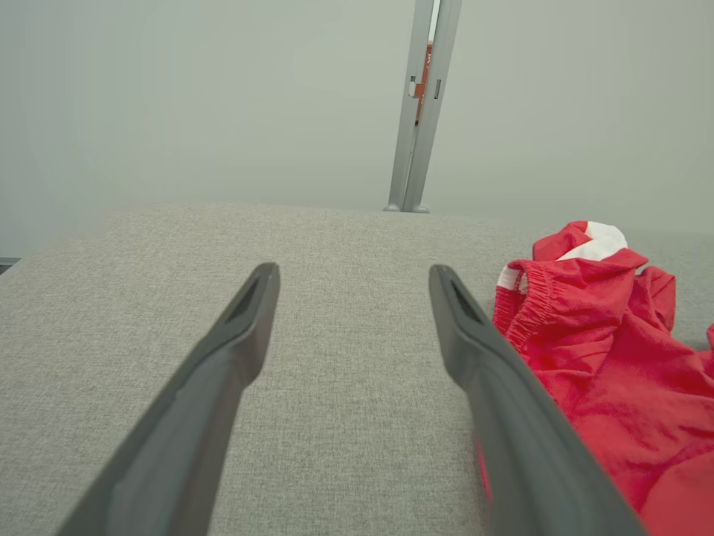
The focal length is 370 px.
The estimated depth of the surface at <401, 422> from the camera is 22.1 centimeters.
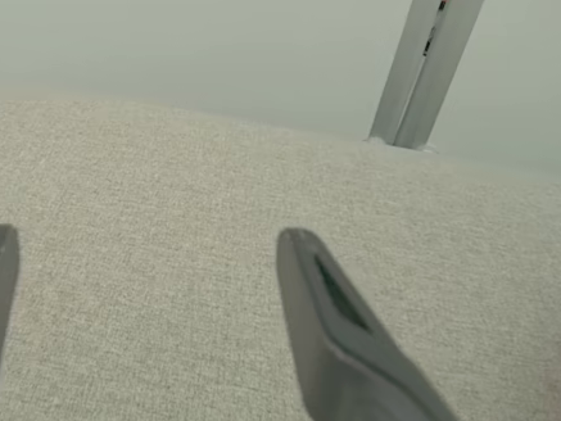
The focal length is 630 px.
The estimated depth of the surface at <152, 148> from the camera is 42.4 centimeters.
